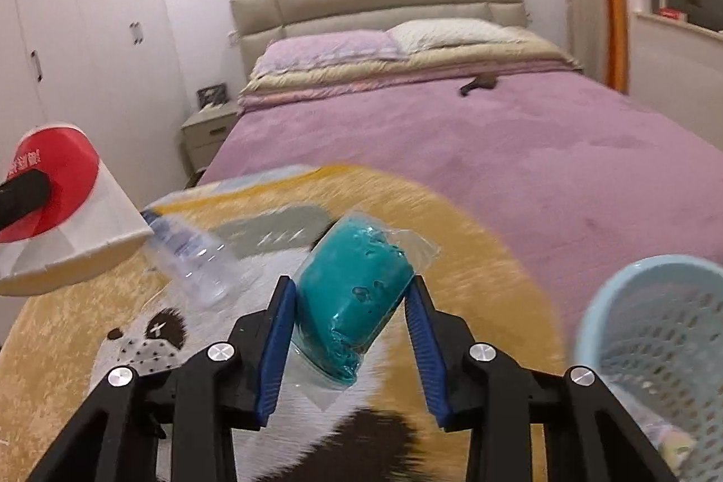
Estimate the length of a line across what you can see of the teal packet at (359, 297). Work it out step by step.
Physical size ~ 3.6 cm
Endpoints: (305, 262), (390, 317)
Apparent size = sqrt((390 - 305)**2 + (317 - 262)**2) = 101 px
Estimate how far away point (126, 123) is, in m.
1.47
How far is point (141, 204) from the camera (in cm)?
155.5
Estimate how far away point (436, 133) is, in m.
0.98
